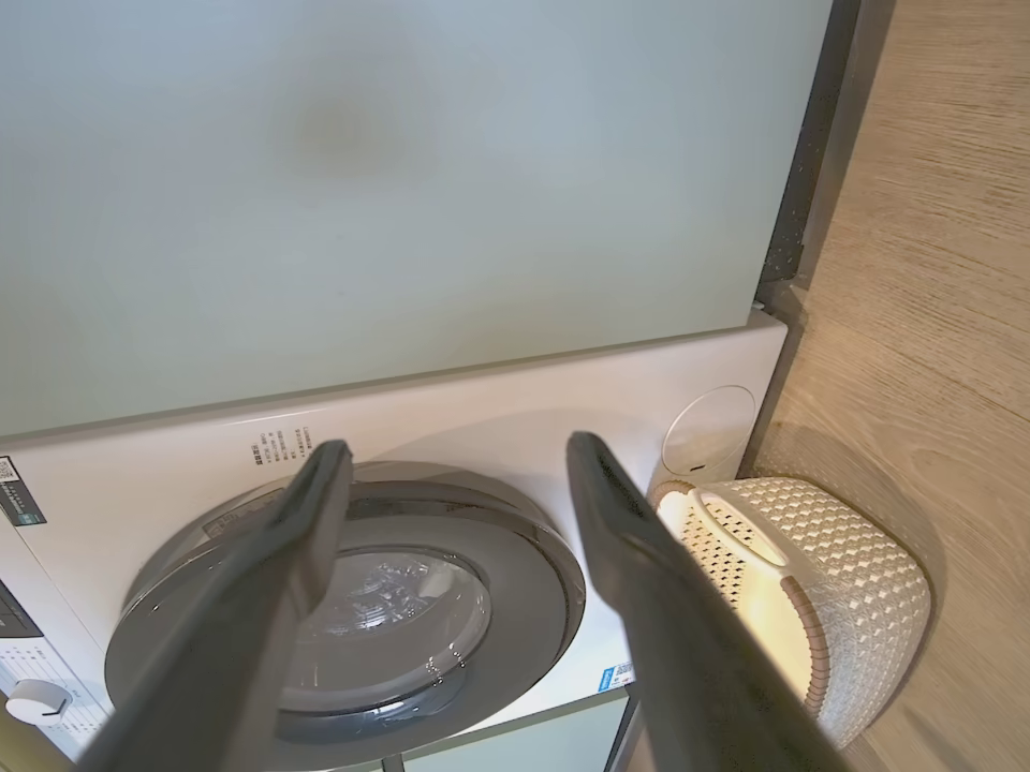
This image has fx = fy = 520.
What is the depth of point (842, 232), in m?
0.47
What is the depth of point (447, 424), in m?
0.44
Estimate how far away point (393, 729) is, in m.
0.64
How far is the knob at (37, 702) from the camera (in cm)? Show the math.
Physical size: about 5.0 cm
Edge pixels: (10, 693), (64, 711)
Size in pixels = sqrt((64 - 10)^2 + (711 - 693)^2) = 57 px
Depth = focal length * physical size / size in pixels = 520 * 5.0 / 57 = 45.6 cm
